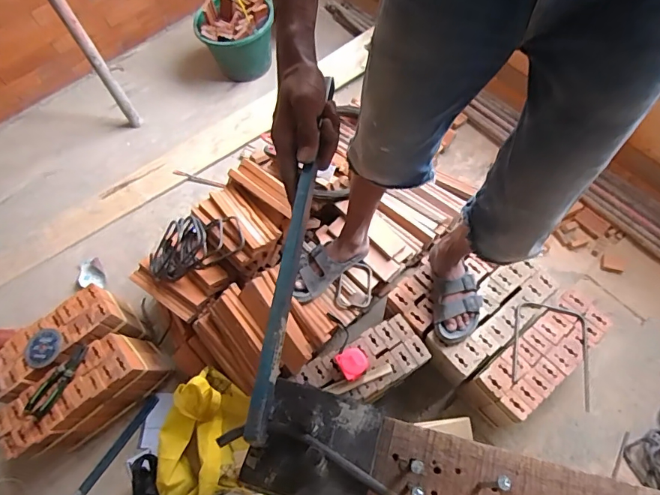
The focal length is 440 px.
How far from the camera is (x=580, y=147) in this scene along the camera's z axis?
21.76 inches

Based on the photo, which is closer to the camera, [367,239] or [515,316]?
[515,316]

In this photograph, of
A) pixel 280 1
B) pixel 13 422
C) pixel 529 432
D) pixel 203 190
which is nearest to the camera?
pixel 280 1

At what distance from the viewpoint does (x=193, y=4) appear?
1.93 m

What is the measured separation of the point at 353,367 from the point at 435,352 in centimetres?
21.7

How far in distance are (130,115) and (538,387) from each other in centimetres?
164.5

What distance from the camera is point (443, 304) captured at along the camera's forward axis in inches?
42.10

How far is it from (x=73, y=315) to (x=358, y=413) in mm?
1080

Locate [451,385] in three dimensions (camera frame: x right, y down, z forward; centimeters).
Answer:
(33.4, 38.1, 121.7)

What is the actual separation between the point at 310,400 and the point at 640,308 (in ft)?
4.44

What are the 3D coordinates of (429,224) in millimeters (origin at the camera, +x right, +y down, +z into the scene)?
(289, -67, 1284)

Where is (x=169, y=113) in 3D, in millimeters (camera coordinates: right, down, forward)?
(-637, -531, 1746)

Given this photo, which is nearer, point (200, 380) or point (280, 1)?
point (280, 1)

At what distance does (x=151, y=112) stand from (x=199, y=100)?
18.8 centimetres

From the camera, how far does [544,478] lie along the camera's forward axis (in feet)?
1.03

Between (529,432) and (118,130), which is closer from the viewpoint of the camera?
(529,432)

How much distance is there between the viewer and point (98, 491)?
3.886 feet

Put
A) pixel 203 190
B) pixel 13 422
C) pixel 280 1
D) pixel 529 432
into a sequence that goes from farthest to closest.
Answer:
pixel 203 190
pixel 529 432
pixel 13 422
pixel 280 1

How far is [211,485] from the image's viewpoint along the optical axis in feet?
3.45

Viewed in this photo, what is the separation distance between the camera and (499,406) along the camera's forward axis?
102.3 centimetres

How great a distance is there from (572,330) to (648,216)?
60.1cm

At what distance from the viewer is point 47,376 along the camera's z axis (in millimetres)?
1097

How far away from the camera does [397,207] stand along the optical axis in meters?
1.26
